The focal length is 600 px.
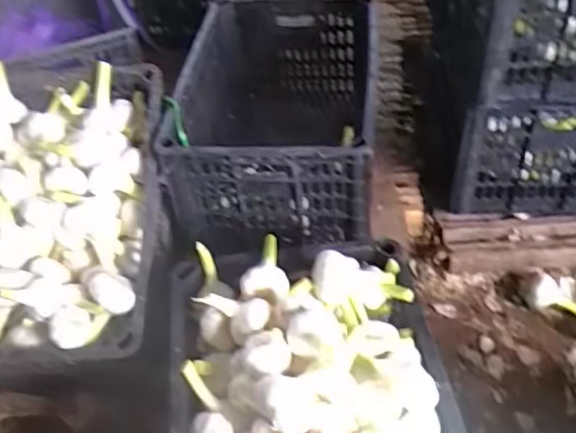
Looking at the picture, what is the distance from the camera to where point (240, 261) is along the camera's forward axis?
761 mm

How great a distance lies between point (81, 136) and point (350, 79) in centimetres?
51.5

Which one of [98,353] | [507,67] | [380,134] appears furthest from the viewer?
[380,134]

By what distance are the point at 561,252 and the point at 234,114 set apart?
61.2 centimetres

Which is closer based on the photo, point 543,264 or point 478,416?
point 478,416

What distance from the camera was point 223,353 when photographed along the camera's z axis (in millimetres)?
697

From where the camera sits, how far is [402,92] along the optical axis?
122.9 centimetres

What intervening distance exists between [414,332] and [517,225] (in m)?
0.410

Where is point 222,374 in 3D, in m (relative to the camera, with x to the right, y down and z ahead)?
(-0.074, 0.177, 0.675)

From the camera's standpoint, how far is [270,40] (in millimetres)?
1086

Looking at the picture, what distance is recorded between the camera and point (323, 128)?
1.114 m

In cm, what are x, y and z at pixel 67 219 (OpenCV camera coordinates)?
(-28.9, 0.3, 79.4)

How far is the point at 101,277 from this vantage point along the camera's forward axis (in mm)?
761

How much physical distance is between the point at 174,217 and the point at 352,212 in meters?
0.268

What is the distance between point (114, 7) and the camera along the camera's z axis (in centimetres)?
107.2

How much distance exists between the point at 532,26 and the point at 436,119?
43.9 centimetres

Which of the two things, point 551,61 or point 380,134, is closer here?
point 551,61

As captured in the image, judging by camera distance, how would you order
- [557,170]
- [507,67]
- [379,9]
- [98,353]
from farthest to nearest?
[379,9] → [557,170] → [507,67] → [98,353]

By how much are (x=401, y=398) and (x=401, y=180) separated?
51.5 cm

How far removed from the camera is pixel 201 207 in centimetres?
87.7

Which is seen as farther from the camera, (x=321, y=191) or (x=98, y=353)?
(x=321, y=191)

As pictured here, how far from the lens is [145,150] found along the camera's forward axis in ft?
2.940

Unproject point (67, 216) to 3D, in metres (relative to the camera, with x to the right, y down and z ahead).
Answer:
(-0.289, 0.000, 0.795)
